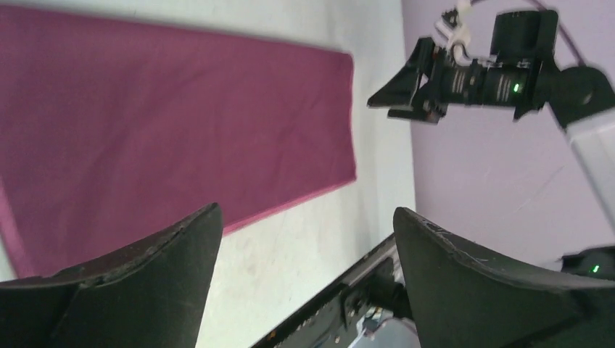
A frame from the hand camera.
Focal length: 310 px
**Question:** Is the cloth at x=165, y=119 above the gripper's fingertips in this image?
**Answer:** Yes.

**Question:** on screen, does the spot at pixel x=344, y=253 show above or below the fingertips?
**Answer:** The spot at pixel x=344, y=253 appears below the fingertips in the photo.

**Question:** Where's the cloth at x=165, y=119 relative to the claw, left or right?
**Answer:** Left, that's it.

